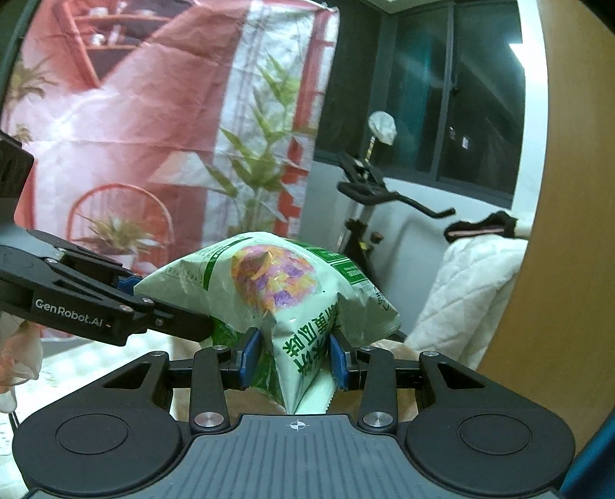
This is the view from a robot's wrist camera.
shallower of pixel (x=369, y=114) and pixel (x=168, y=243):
pixel (x=168, y=243)
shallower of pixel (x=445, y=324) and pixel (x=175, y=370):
pixel (x=175, y=370)
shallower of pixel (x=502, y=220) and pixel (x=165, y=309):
pixel (x=165, y=309)
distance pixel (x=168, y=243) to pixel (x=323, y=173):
1015 mm
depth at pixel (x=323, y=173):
1648 mm
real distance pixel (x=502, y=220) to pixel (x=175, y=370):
946 mm
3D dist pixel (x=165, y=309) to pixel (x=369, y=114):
1938 mm
